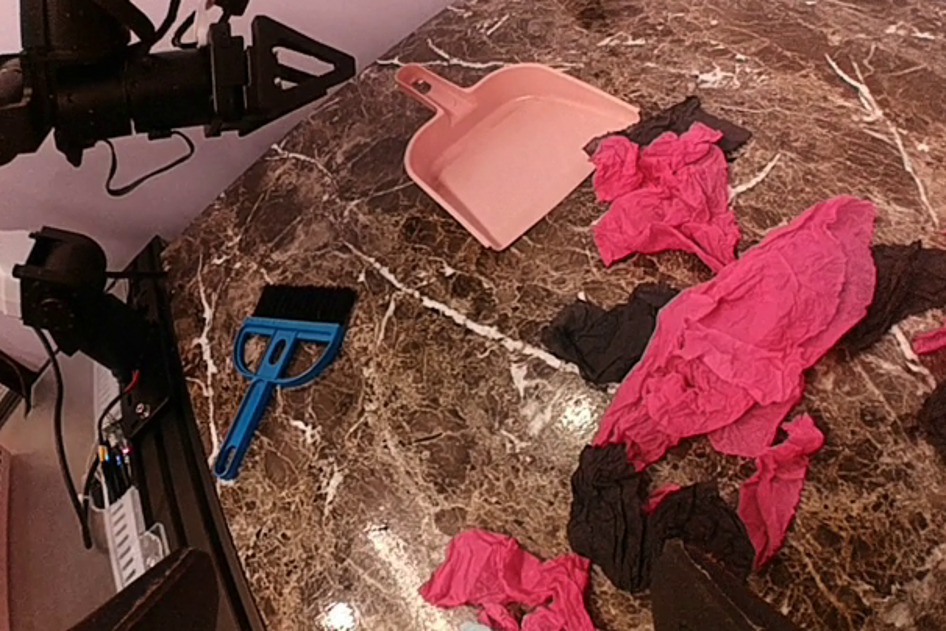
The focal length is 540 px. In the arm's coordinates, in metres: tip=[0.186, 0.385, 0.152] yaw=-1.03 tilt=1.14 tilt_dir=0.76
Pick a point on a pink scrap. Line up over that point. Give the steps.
Pink scrap: at (486, 570)
Where the gripper would land: (573, 619)
Error right in the image ≈ -0.039 m
Error up in the image ≈ 0.027 m
Image right, in the arm's axes = (cos(yaw), sin(yaw)) = (cos(-1.03), sin(-1.03)) = (0.515, -0.857)
Image up, in the arm's axes = (-sin(yaw), cos(yaw)) = (0.857, 0.515)
Move = error right × image right + error up × image up = -0.039 × (0.515, -0.857) + 0.027 × (0.857, 0.515) = (0.003, 0.047) m
Goal = tip + move = (0.186, 0.385) + (0.003, 0.047) = (0.189, 0.432) m
Length of the move = √(0.003² + 0.047²) = 0.047 m
Lined up to begin with (within 0.02 m)? 0.047 ≥ 0.02, so no
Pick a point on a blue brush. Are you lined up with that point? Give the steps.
Blue brush: at (292, 316)
Where the gripper would land: (573, 619)
Error right in the image ≈ -0.181 m
Error up in the image ≈ 0.217 m
Image right, in the arm's axes = (cos(yaw), sin(yaw)) = (cos(-1.03), sin(-1.03)) = (0.515, -0.857)
Image up, in the arm's axes = (-sin(yaw), cos(yaw)) = (0.857, 0.515)
Move = error right × image right + error up × image up = -0.181 × (0.515, -0.857) + 0.217 × (0.857, 0.515) = (0.093, 0.267) m
Goal = tip + move = (0.186, 0.385) + (0.093, 0.267) = (0.279, 0.652) m
Length of the move = √(0.093² + 0.267²) = 0.283 m
Lined up (within 0.02 m)? 0.283 ≥ 0.02, so no
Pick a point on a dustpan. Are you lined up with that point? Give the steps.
Dustpan: at (497, 156)
Where the gripper would land: (573, 619)
Error right in the image ≈ -0.013 m
Error up in the image ≈ 0.308 m
Image right, in the arm's axes = (cos(yaw), sin(yaw)) = (cos(-1.03), sin(-1.03)) = (0.515, -0.857)
Image up, in the arm's axes = (-sin(yaw), cos(yaw)) = (0.857, 0.515)
Move = error right × image right + error up × image up = -0.013 × (0.515, -0.857) + 0.308 × (0.857, 0.515) = (0.257, 0.170) m
Goal = tip + move = (0.186, 0.385) + (0.257, 0.170) = (0.443, 0.555) m
Length of the move = √(0.257² + 0.170²) = 0.308 m
Lined up (within 0.02 m)? 0.308 ≥ 0.02, so no
